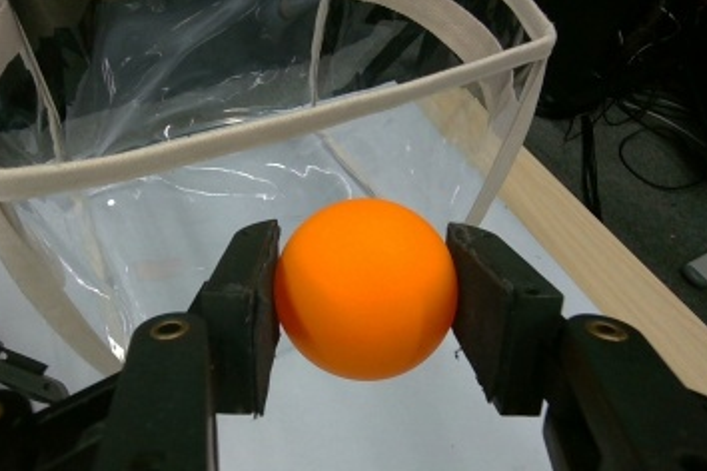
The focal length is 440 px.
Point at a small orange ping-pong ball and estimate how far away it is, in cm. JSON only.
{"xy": [364, 276], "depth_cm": 8.3}
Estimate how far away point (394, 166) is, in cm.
42.8
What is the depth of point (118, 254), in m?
0.349
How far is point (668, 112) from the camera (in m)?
1.573
